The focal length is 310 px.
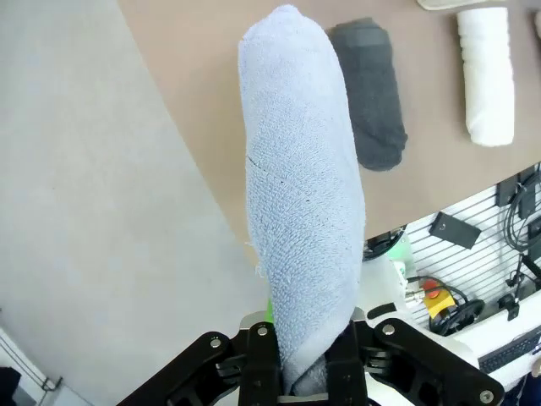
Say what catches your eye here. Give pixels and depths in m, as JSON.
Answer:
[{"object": "lavender-blue triangle-fold towel", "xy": [300, 194], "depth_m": 0.124}]

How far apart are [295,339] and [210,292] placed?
1704 millimetres

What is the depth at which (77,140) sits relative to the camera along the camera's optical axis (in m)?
1.346

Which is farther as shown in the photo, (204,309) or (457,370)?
(204,309)

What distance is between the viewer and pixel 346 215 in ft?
0.402

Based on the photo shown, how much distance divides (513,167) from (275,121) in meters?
0.551

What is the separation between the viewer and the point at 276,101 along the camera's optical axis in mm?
150

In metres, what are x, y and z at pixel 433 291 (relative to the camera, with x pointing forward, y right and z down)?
(0.685, 0.421, 0.217)

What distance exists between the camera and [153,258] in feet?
5.311

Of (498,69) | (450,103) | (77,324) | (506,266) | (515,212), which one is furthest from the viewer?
(77,324)

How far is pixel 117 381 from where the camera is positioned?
7.388 feet

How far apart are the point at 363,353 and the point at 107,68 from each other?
152.4 centimetres

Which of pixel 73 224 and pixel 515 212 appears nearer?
pixel 515 212

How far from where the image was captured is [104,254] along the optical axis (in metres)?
1.623

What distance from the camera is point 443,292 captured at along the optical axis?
0.677m

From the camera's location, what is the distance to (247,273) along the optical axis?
164.4cm

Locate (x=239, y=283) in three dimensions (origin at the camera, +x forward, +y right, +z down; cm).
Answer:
(167.4, -16.1, 43.2)

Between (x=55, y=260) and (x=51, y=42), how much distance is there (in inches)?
53.39
